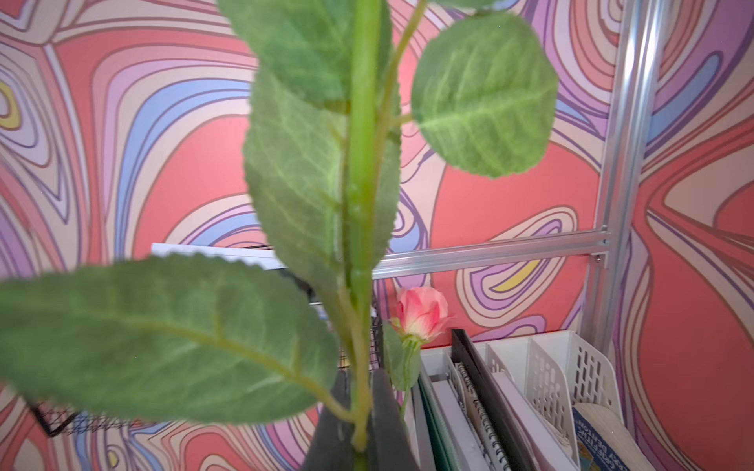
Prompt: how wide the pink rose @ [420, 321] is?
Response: 6.1 cm

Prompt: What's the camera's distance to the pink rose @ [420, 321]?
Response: 31.4 cm

